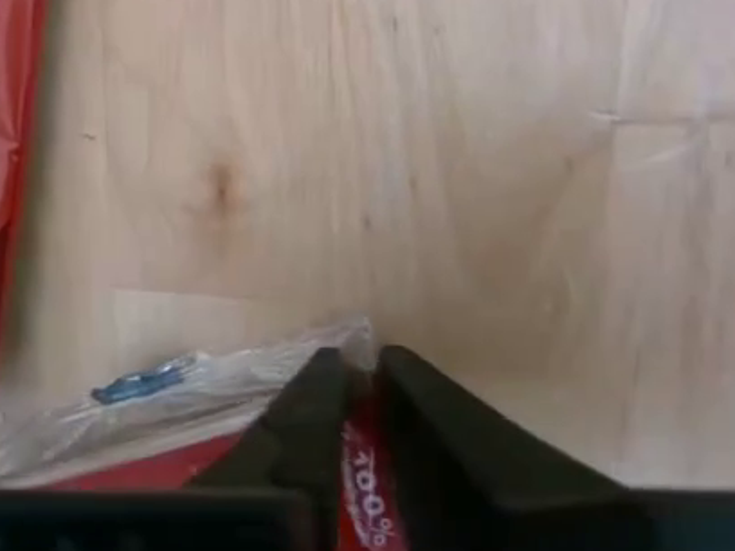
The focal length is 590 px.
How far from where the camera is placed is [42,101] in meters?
0.107

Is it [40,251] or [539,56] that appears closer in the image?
[539,56]

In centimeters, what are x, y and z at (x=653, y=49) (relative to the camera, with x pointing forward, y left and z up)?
(8.8, -4.1, 3.3)

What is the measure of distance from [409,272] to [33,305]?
0.079 meters

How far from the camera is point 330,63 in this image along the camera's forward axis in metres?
0.096

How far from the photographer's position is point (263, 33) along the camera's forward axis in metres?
0.097

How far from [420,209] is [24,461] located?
104mm

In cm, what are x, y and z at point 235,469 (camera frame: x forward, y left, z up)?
(6.0, 1.4, -2.0)

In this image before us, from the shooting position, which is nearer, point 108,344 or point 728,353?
point 728,353

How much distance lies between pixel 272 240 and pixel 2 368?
0.234 ft

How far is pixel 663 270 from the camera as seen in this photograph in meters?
0.093

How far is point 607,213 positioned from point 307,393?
0.174ft

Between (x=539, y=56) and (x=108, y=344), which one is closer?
(x=539, y=56)

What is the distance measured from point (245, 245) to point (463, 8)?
0.174 ft

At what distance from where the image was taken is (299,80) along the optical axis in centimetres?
9.8

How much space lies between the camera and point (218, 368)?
10.9 centimetres

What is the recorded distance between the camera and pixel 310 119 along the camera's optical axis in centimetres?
9.8

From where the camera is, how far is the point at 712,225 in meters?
0.091

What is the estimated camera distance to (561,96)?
0.091 metres

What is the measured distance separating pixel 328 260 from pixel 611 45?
54 mm

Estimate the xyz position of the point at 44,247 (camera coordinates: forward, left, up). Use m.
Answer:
(0.113, 0.067, 0.006)
